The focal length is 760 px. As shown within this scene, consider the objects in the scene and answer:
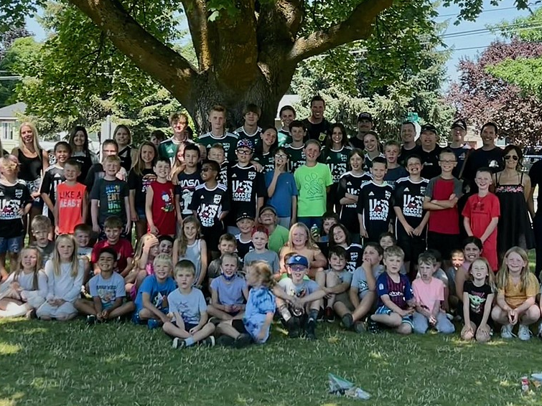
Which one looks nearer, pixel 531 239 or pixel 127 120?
pixel 531 239

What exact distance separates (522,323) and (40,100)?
33.3 ft

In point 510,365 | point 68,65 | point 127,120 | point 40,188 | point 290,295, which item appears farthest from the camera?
point 127,120

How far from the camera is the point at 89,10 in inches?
377

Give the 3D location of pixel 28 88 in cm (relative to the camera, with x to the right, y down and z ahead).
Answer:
(-467, -221, 1467)

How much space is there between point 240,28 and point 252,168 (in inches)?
79.9

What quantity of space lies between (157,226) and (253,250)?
1.31 meters

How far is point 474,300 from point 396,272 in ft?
2.63

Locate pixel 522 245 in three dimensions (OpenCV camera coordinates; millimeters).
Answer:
(2801, 475, 8349)

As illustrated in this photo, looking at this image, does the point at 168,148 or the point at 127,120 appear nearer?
the point at 168,148

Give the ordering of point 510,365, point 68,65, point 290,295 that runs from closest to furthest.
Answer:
point 510,365 < point 290,295 < point 68,65

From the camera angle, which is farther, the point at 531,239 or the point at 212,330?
the point at 531,239

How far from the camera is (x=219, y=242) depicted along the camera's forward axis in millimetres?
8004

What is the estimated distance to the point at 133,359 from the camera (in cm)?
629

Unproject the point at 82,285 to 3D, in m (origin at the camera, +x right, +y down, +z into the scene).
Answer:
(-2.01, 0.88, 8.11)

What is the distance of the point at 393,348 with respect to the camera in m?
6.74

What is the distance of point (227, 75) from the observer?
32.4 ft

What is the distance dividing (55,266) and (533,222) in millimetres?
5316

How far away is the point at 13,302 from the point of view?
7.94m

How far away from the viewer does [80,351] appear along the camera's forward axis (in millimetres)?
6526

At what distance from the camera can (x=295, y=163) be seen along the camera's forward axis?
892 centimetres

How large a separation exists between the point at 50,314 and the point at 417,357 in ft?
12.1

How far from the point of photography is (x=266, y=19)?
10631 millimetres
